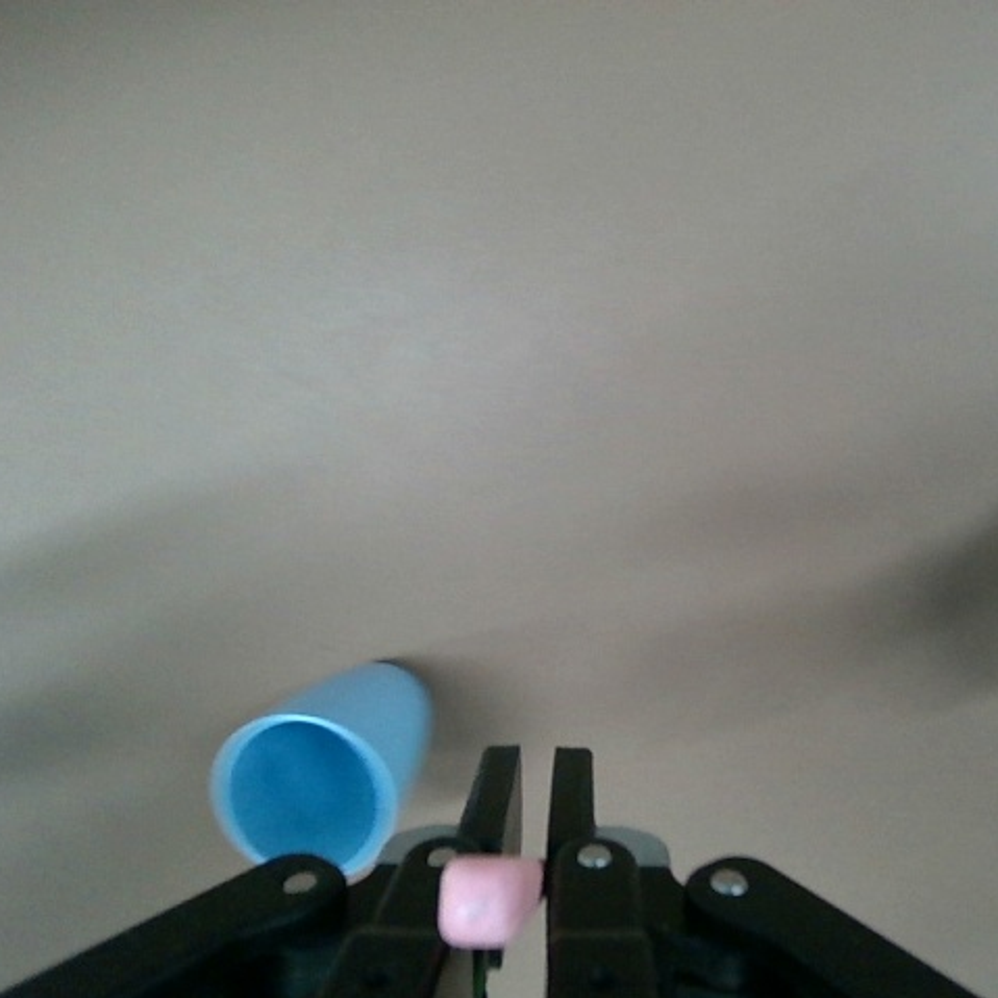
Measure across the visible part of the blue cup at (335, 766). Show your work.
Actual span ~ 7.8 cm
Edges: (241, 729), (407, 795)
Span in pixels = sqrt((407 - 241)**2 + (795 - 729)**2) = 179 px
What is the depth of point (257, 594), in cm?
45.2
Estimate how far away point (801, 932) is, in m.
0.10
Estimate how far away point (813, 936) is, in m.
0.10
